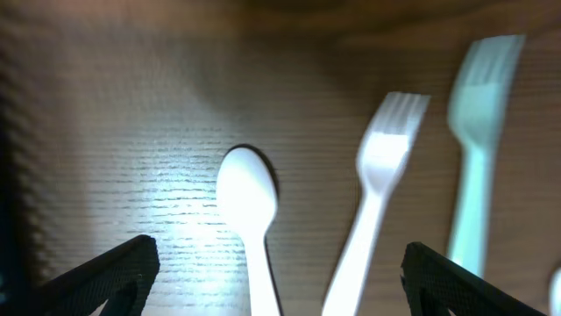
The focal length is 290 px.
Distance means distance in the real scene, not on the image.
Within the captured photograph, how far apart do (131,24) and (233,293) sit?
0.549ft

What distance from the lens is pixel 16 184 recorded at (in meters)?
0.156

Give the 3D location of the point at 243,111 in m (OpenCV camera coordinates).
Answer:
(-0.018, -0.024, 0.151)

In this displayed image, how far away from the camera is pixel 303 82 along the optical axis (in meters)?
0.148

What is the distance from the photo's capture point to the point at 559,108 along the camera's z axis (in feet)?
0.524

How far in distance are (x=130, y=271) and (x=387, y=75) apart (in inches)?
5.62

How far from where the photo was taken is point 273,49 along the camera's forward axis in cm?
14.2

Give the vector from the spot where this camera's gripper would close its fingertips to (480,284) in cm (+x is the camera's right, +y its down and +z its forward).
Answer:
(4.7, -0.5, -2.9)

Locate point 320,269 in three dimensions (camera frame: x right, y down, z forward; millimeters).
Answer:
(28, 74, 185)

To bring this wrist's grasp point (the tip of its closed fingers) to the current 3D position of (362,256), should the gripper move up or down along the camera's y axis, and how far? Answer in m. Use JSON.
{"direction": "down", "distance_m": 0.029}

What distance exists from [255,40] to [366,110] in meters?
0.069

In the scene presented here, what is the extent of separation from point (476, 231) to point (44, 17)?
267 millimetres

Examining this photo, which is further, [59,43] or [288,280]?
[288,280]

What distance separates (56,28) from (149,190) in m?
0.091

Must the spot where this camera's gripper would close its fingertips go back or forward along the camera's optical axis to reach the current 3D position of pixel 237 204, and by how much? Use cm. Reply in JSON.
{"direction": "forward", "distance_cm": 6.8}

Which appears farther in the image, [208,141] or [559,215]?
[559,215]

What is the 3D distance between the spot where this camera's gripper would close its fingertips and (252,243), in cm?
8.3

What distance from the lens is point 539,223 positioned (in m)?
0.182

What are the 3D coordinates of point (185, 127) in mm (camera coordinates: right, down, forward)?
(-49, -16, 152)

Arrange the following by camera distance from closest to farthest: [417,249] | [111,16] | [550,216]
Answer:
[417,249] → [111,16] → [550,216]

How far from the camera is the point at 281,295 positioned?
190 millimetres

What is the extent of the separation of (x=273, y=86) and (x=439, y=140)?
10.0 centimetres

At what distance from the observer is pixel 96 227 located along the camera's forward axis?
0.167m

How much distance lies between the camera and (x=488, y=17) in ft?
0.469

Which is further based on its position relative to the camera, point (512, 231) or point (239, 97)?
point (512, 231)

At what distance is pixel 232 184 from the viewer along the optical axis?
159 millimetres

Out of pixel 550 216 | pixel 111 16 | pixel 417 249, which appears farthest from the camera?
pixel 550 216
